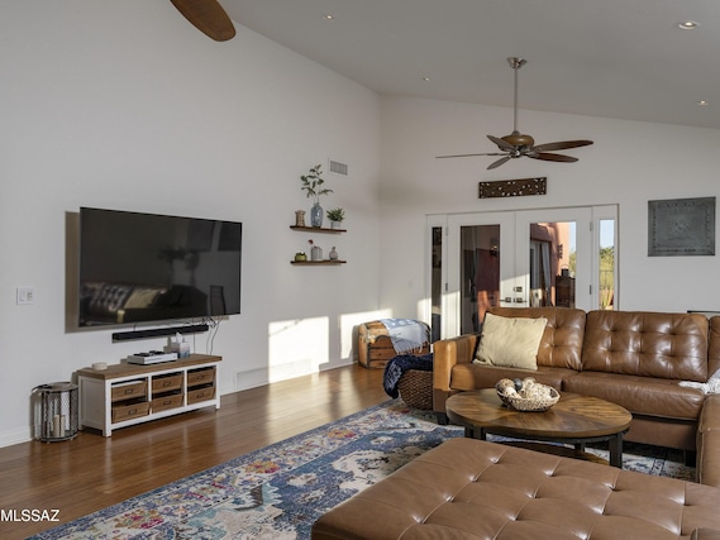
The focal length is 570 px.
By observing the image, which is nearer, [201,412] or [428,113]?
[201,412]

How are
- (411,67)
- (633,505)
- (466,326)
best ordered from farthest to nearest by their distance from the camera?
(466,326) → (411,67) → (633,505)

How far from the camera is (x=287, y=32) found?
596 cm

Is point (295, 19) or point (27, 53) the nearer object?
point (27, 53)

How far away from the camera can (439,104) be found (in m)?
7.83

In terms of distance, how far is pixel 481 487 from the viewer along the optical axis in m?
2.17

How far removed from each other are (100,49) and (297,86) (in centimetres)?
258

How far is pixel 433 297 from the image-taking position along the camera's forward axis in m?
8.05

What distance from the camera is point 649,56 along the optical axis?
4.13m

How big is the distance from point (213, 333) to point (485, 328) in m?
2.62

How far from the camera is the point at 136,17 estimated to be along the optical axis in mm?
4899

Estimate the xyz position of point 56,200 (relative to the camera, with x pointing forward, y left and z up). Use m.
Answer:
(4.33, 2.31, 0.53)

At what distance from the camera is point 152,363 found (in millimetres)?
4690

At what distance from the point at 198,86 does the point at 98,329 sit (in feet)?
8.11

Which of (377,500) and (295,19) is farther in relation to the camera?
(295,19)

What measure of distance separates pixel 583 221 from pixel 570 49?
280cm

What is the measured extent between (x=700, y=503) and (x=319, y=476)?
204 centimetres

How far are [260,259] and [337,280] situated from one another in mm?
1503

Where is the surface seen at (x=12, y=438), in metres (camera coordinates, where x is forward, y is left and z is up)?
(4.02, 2.46, -1.19)

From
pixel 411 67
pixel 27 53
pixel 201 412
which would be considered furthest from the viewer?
pixel 411 67

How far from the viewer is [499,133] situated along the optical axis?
24.1ft

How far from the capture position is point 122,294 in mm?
4556

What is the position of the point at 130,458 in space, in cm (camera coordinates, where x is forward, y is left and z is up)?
(375, 151, -124)
